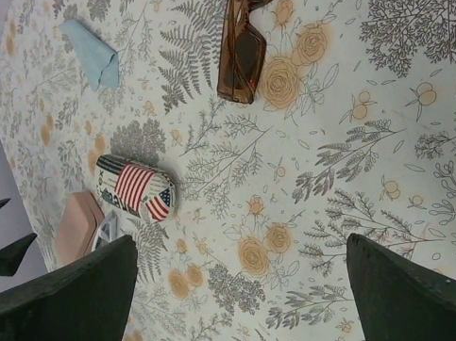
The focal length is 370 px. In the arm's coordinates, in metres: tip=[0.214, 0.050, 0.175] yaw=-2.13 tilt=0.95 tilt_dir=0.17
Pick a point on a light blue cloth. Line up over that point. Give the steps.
Light blue cloth: pixel (99, 60)
Where the gripper would land: (397, 186)
Offset right in the picture ≈ -0.399 m
Offset up in the picture ≈ 0.125 m
Picture right, in the arm's axes = (cos(yaw), sin(yaw)) = (cos(-2.13), sin(-2.13)) = (-0.531, -0.848)
Picture up, in the arm's axes = (-sin(yaw), cos(yaw)) = (0.848, -0.531)
Move = offset right × picture right + offset up × picture up = -0.399 × (-0.531, -0.848) + 0.125 × (0.848, -0.531) = (0.318, 0.272) m
Target = tip + move = (0.214, 0.050) + (0.318, 0.272) = (0.532, 0.322) m
Distance to move = √(0.318² + 0.272²) = 0.418 m
Already lined up (within 0.02 m)? 0.418 ≥ 0.02, so no
